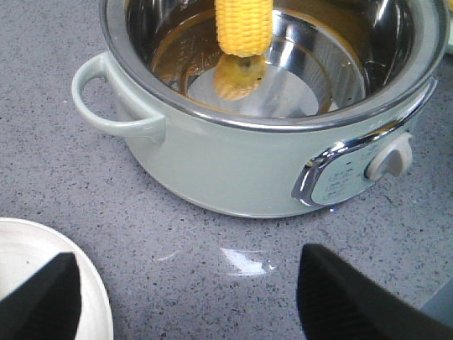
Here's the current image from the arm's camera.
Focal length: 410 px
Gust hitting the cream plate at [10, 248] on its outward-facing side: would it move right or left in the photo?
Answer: Right
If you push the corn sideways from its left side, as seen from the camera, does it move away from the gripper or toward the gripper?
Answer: Away from the gripper
